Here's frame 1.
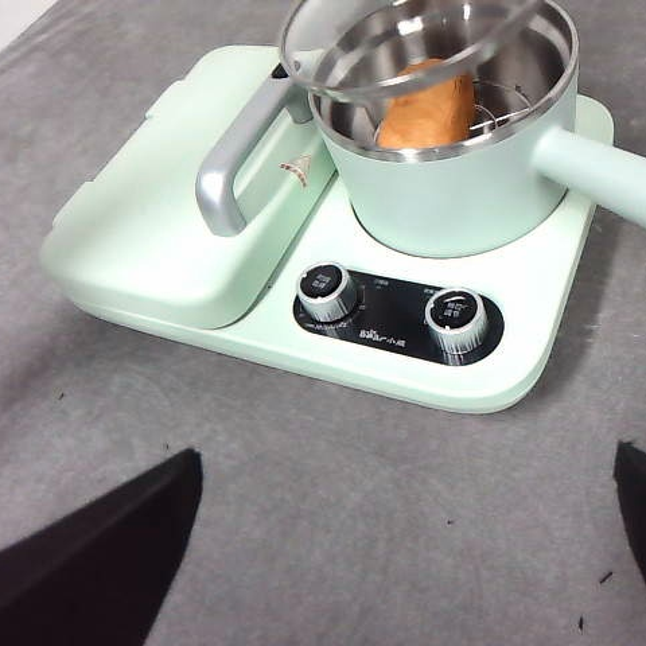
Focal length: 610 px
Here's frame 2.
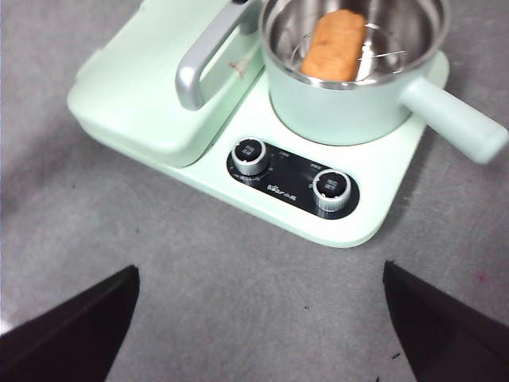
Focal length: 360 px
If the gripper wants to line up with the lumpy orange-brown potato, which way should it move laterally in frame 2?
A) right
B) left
A
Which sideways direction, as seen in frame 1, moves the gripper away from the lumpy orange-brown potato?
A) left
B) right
A
